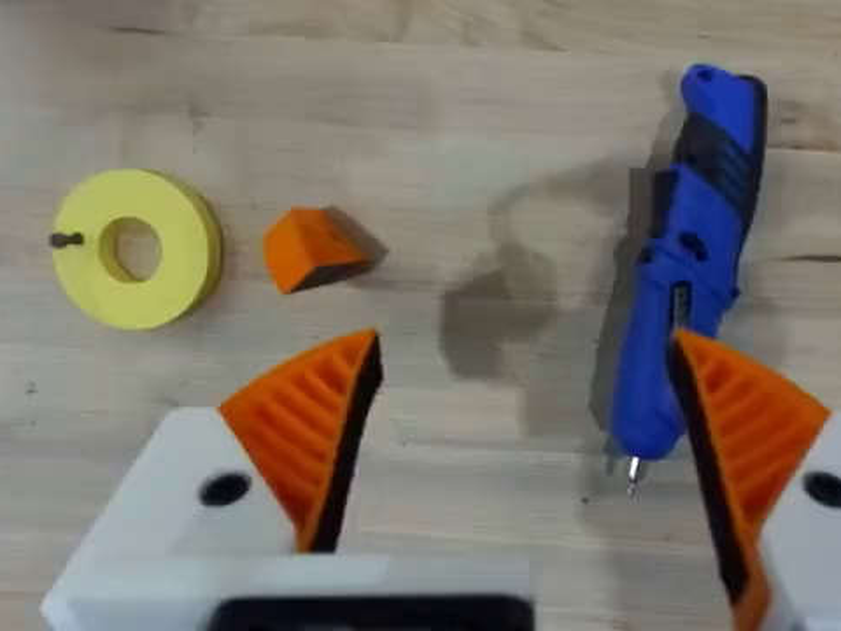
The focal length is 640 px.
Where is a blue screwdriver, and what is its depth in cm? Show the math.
Location: (694, 263)
Opposite edges: (648, 459), (731, 72)
Apparent size = sqrt((731 - 648)^2 + (459 - 72)^2) = 396 px
True size: about 20.0 cm
Distance = focal length * true size / apparent size = 640 * 20.0 / 396 = 32.3 cm
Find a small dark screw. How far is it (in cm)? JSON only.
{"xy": [62, 241], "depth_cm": 34.5}
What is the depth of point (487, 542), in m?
0.388
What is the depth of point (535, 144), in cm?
35.6
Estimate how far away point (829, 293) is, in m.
0.362
